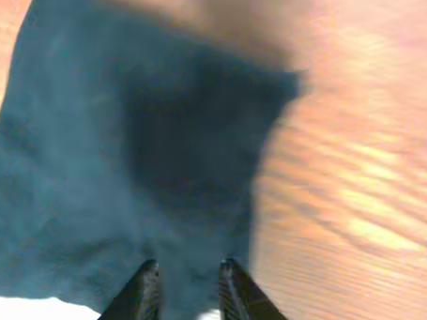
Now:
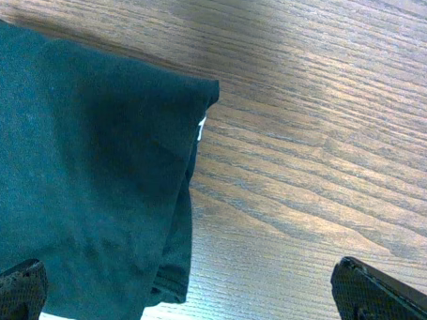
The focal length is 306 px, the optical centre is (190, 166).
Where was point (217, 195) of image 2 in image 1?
[284, 198]
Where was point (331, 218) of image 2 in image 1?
[406, 232]
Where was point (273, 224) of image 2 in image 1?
[342, 235]
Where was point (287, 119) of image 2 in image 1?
[367, 120]
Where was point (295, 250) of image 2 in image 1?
[363, 264]
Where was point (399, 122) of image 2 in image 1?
out of view
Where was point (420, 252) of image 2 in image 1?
out of view
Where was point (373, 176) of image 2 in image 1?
out of view
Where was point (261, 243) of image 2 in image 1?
[327, 254]
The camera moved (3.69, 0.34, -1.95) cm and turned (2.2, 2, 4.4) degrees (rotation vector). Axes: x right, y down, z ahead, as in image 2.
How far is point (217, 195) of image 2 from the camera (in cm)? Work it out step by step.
In image 1: (284, 198)
Lens distortion: small
Without the rotation = (284, 198) rotated by (-2.2, -2, -4.4) degrees = (275, 203)
Shift in x = 275 − 217 = 58 px
Pixels from centre = 275 − 190 = 85 px
Depth = (focal length × move right − pixels from centre × move ahead) ÷ shift = (306 × 3.69 − 85 × (-1.95)) ÷ 58 = (1129.14 − (-165.75)) ÷ 58 = 1294.89 ÷ 58 = 22.3 cm
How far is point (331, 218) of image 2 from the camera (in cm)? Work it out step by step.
In image 1: (406, 232)
Lens distortion: small
Without the rotation = (406, 232) rotated by (-2.2, -2, -4.4) degrees = (397, 226)
Shift in x = 397 − 331 = 66 px
Pixels from centre = 397 − 190 = 207 px
Depth = (focal length × move right − pixels from centre × move ahead) ÷ shift = (306 × 3.69 − 207 × (-1.95)) ÷ 66 = (1129.14 − (-403.65)) ÷ 66 = 1532.79 ÷ 66 = 23.2 cm
